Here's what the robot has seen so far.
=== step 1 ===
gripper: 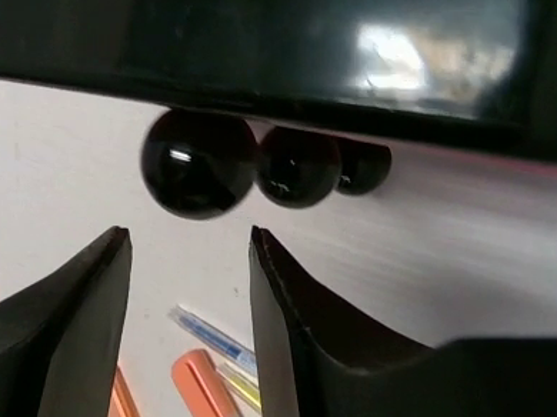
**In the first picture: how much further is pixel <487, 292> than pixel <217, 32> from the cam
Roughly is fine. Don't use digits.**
sixteen centimetres

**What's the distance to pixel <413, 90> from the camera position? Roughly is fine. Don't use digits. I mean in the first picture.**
nine centimetres

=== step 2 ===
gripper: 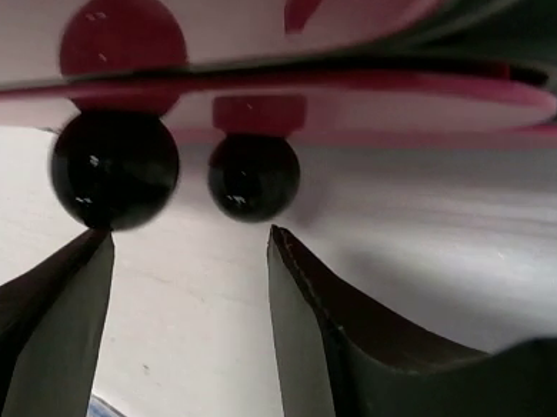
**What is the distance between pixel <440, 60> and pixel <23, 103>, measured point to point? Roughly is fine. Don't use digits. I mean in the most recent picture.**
nine centimetres

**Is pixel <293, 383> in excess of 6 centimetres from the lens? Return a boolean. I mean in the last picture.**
true

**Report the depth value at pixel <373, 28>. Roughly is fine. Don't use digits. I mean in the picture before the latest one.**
nine centimetres

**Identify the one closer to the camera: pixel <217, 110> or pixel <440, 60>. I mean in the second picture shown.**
pixel <440, 60>

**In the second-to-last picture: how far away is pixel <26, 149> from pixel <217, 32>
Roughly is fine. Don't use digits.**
thirty-four centimetres

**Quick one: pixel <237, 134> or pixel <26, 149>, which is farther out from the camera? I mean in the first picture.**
pixel <26, 149>

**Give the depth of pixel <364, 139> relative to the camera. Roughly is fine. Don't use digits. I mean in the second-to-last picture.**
ten centimetres

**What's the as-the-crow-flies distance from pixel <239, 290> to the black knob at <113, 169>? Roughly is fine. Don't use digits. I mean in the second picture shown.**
eleven centimetres

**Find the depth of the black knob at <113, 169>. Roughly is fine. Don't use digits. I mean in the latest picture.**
twelve centimetres

